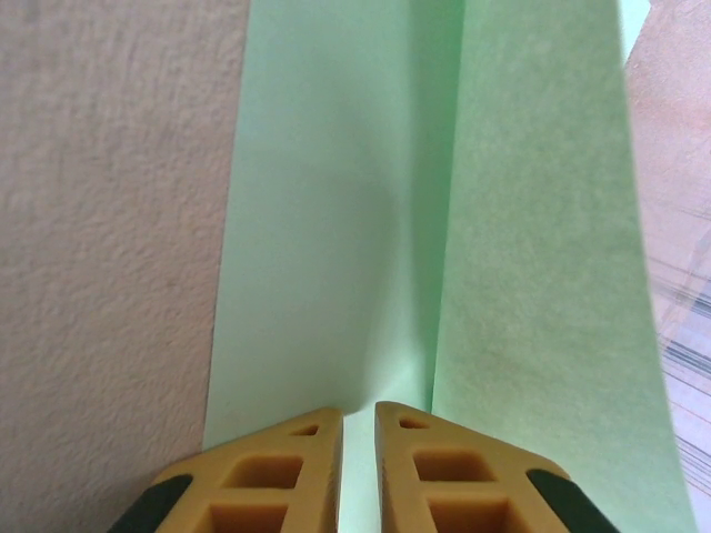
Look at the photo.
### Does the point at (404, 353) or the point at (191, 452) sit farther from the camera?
the point at (404, 353)

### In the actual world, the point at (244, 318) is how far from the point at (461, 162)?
around 4.9 cm

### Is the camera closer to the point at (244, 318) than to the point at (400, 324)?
yep

